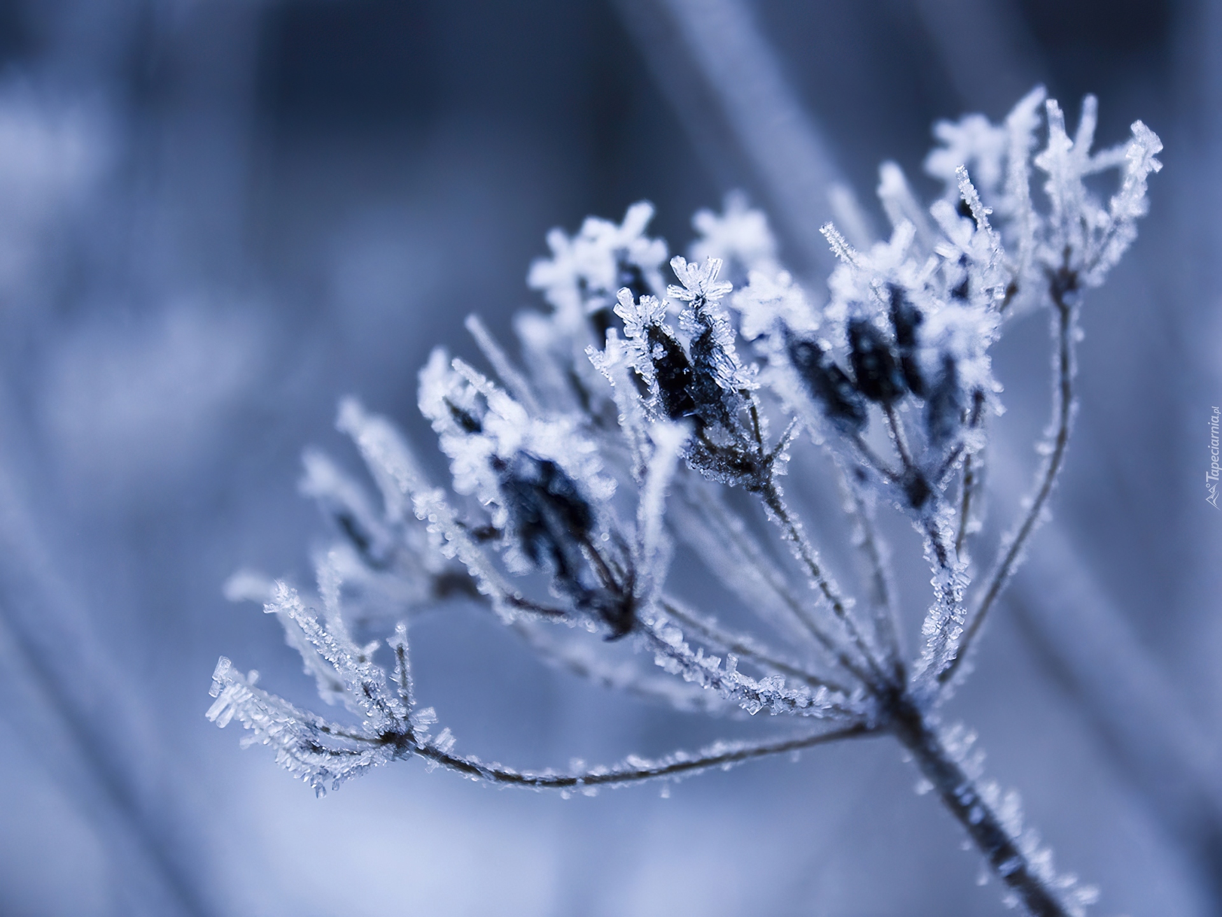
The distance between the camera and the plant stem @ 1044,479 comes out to 49 millimeters.
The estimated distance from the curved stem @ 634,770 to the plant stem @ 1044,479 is 23 millimeters.
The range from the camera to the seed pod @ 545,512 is 39 millimeters.
